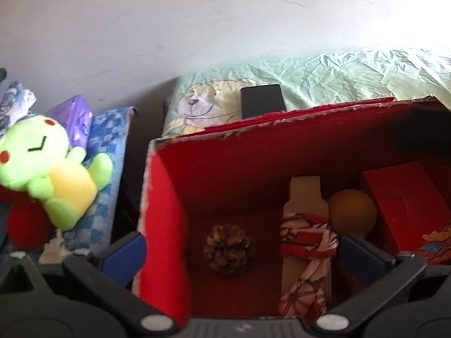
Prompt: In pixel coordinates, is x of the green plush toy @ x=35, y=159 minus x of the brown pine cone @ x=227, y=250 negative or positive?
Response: negative

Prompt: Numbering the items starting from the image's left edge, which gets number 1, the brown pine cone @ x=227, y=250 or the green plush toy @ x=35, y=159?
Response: the green plush toy

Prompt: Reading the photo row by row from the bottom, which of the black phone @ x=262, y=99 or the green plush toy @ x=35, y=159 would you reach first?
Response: the green plush toy

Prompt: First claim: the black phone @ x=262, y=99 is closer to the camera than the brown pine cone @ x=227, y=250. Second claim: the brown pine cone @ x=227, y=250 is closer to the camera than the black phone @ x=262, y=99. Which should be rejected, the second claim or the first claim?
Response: the first claim

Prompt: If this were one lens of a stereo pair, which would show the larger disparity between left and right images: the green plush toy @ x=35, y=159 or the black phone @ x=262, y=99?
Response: the green plush toy

